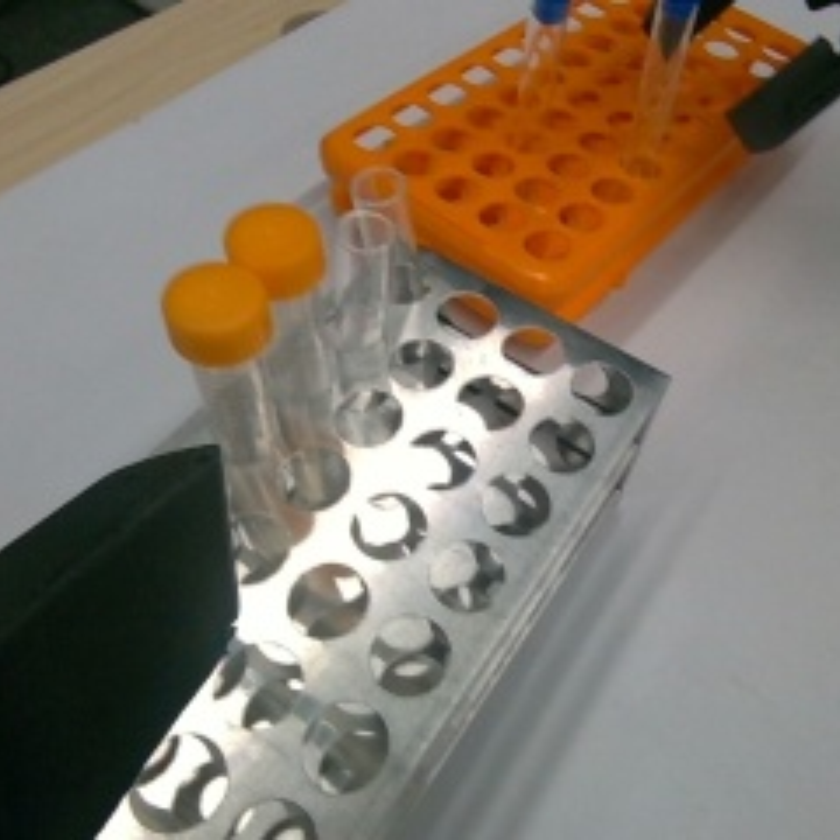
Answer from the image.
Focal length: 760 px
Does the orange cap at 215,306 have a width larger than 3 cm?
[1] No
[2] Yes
1
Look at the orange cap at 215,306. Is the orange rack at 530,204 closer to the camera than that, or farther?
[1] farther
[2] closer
1
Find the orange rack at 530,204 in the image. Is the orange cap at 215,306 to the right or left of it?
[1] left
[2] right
1
